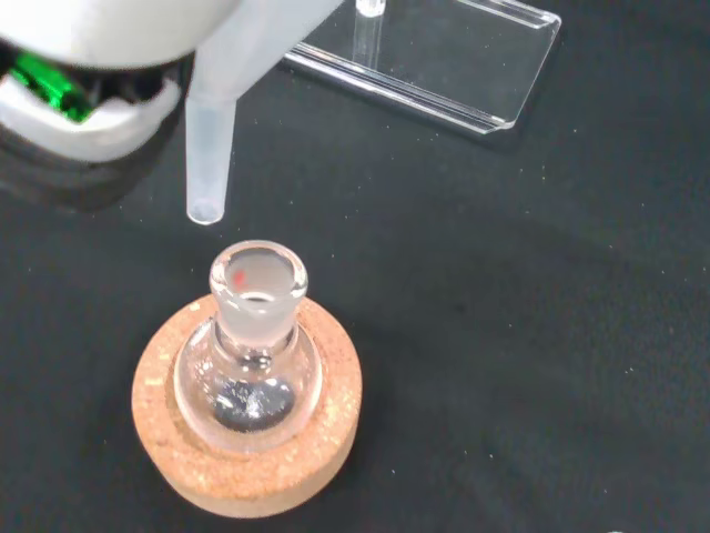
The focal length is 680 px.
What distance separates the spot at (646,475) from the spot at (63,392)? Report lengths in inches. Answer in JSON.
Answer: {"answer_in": 8.8}
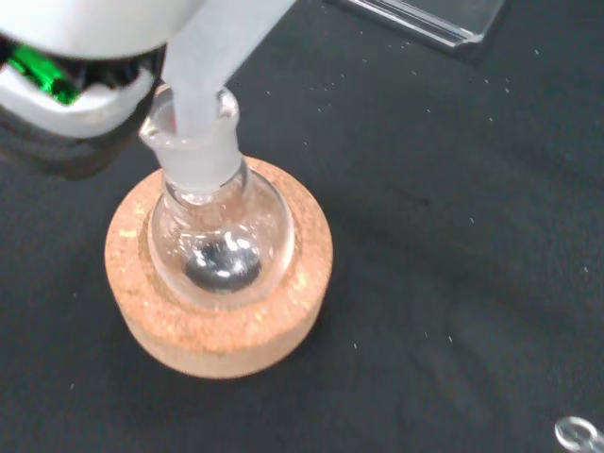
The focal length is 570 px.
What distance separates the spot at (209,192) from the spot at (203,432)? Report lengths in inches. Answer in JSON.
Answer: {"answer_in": 3.4}
